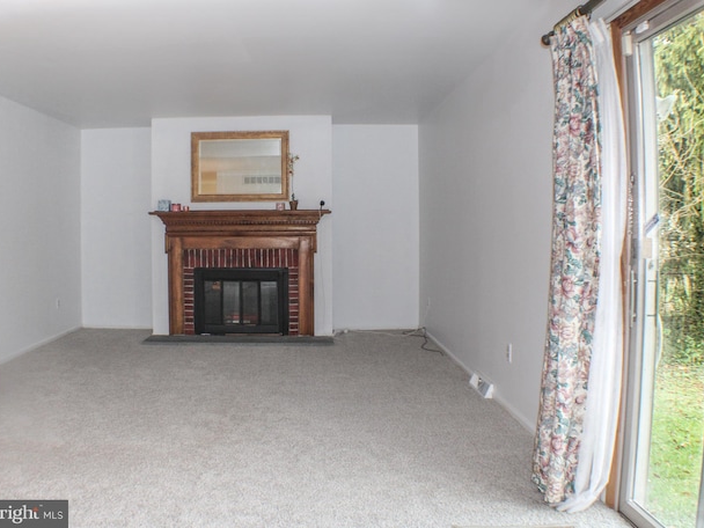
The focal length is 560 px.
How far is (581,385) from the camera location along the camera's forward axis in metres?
2.17

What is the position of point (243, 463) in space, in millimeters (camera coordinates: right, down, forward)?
(-512, 944, 2665)

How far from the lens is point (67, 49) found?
351 cm

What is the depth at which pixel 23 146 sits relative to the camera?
198 inches

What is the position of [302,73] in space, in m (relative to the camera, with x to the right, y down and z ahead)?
(-0.36, -1.40, 4.13)

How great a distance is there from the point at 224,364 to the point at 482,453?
252cm

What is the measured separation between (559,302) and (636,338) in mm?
313

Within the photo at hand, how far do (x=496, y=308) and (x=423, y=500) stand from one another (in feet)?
5.51

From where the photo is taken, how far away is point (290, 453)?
279 cm

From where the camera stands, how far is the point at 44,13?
293cm

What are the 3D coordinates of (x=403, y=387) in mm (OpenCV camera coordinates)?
(362, 867, 3960)

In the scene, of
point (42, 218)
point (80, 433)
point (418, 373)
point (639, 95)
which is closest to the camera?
point (639, 95)

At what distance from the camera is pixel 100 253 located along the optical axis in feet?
20.4

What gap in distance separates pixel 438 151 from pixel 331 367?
2.24 m

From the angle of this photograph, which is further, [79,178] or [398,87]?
[79,178]

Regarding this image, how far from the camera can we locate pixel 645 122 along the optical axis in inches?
84.2

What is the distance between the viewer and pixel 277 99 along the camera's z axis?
16.2 ft

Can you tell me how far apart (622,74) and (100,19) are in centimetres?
260

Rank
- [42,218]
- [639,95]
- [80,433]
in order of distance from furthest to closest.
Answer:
[42,218] → [80,433] → [639,95]

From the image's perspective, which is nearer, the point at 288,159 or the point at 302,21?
the point at 302,21

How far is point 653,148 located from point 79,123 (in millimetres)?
5502

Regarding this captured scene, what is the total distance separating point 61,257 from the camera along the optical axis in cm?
577

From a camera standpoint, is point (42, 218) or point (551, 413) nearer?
point (551, 413)
